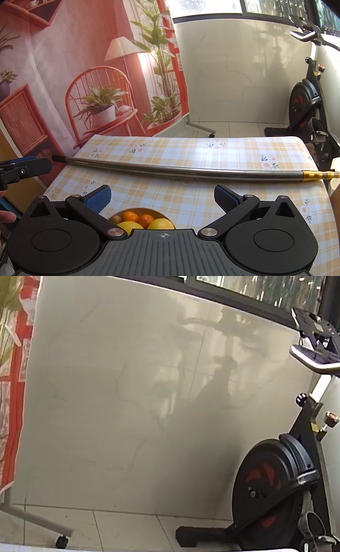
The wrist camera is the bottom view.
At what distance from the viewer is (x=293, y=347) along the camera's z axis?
3.839 feet

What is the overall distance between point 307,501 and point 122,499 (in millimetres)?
796

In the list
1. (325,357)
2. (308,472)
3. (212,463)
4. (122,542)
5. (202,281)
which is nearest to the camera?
(325,357)

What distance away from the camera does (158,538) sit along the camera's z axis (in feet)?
5.137

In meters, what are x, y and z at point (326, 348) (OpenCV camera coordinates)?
(0.594, -0.266, 1.369)

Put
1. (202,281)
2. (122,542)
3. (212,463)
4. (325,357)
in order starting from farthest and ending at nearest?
(212,463) → (202,281) → (122,542) → (325,357)

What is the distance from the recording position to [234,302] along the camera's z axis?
5.295 ft

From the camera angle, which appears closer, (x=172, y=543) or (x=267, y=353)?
(x=172, y=543)

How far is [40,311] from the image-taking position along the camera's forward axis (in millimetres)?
1320

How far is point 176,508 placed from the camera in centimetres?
175.7

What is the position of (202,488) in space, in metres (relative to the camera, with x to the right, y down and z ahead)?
(0.153, 0.344, 1.768)

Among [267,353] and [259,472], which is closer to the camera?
[259,472]

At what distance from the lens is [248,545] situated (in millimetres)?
1492

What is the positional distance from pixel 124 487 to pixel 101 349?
0.602m

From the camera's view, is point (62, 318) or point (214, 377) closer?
point (62, 318)

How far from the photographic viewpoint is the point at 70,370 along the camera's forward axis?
4.655ft

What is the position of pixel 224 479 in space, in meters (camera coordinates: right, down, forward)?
(0.257, 0.300, 1.792)

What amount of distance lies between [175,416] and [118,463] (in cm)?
31.0

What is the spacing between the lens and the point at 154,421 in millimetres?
1600

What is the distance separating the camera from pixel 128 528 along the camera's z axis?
1573 mm

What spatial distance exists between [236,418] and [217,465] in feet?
0.762

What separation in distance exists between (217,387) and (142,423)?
36.3cm

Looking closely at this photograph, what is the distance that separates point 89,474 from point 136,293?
2.498 feet
